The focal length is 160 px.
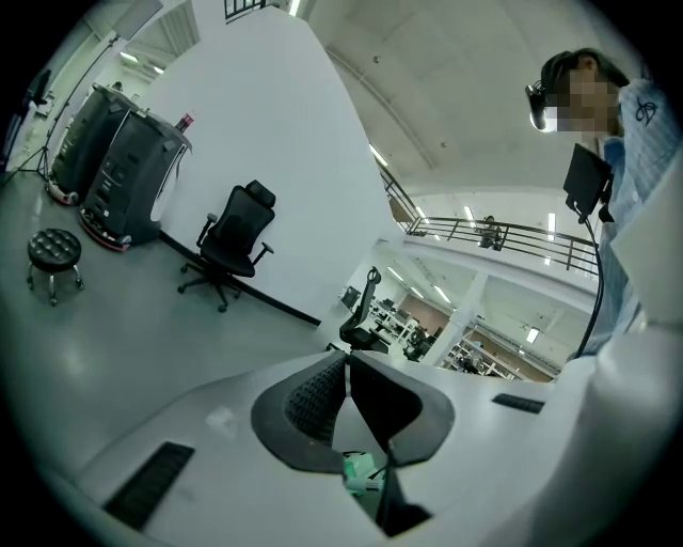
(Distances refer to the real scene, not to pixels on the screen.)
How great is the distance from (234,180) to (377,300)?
5.112 m

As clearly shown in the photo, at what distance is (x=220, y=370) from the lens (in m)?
0.754

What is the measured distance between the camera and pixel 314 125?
1452mm

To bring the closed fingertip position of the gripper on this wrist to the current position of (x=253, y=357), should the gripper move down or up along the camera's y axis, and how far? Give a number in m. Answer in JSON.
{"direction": "down", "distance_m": 0.583}

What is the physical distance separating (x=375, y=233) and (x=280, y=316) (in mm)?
1731

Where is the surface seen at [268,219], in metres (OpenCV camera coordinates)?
(-0.853, -0.607, 1.648)

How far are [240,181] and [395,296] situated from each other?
5.551 meters

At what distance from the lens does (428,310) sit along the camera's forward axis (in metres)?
5.129

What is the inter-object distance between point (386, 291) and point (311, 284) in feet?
12.913

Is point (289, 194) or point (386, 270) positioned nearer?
point (289, 194)

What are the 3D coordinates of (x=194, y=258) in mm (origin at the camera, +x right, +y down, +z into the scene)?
(-1709, -182, 1441)

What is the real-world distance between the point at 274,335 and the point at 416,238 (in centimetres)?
380.4

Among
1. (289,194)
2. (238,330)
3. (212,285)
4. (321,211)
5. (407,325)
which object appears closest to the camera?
(238,330)

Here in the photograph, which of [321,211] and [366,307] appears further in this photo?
[321,211]

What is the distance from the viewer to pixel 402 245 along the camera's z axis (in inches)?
168.03

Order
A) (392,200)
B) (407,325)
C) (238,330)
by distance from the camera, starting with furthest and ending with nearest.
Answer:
(407,325), (392,200), (238,330)

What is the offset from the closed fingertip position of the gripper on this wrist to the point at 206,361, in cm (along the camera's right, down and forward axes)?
(-84.8, 47.9, 61.8)

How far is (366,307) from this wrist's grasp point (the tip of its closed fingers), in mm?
1615

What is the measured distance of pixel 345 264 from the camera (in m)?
2.266

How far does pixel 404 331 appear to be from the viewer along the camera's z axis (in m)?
5.068

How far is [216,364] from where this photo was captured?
76.3cm

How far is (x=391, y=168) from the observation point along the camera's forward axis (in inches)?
216.57

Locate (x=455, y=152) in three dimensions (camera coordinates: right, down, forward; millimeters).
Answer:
(3115, -3456, 3398)

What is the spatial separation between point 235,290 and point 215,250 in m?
0.570

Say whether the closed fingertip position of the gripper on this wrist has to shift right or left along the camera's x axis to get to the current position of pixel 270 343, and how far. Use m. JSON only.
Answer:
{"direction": "left", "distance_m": 0.693}

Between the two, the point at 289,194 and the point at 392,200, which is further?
the point at 392,200

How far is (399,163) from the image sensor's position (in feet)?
16.913
